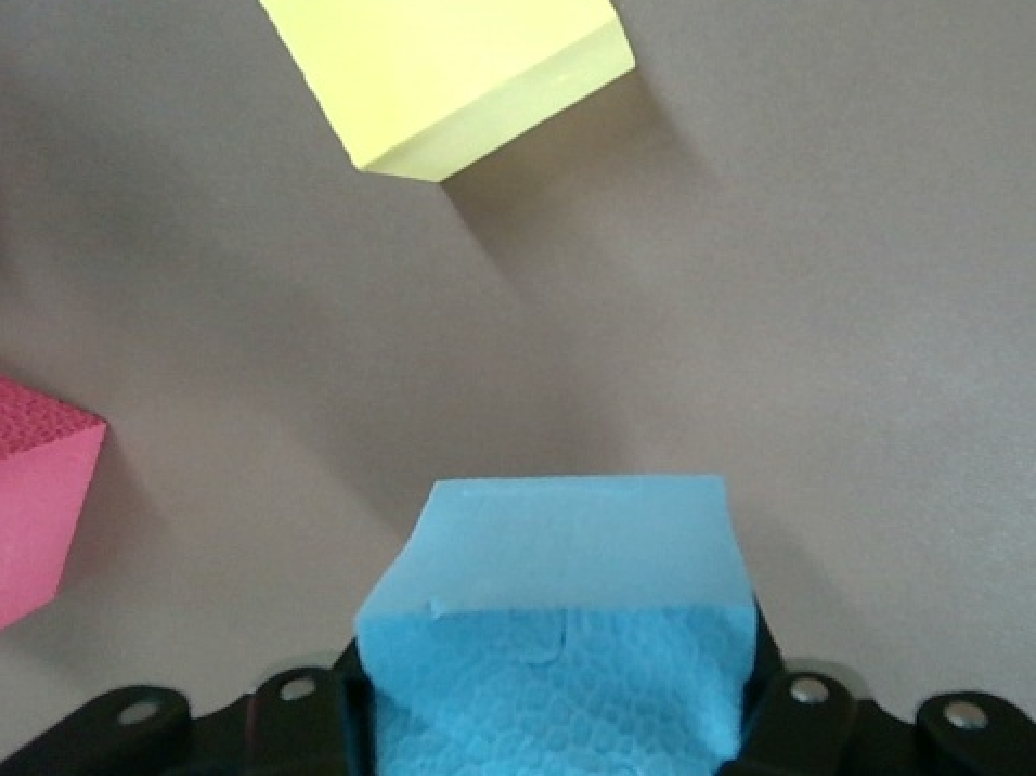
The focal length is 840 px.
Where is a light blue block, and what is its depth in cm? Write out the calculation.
Pixel: (555, 636)
Edges: (363, 656), (753, 656)
Apparent span = 753 − 363 = 390 px
Real span ≈ 5.5 cm
Depth = focal length × real span ÷ apparent span = 840 × 5.5 ÷ 390 = 11.8 cm
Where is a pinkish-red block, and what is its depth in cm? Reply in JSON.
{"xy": [9, 451], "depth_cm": 21.4}
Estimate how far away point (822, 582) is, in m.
0.235
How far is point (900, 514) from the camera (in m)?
0.231
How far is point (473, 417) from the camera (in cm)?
23.7
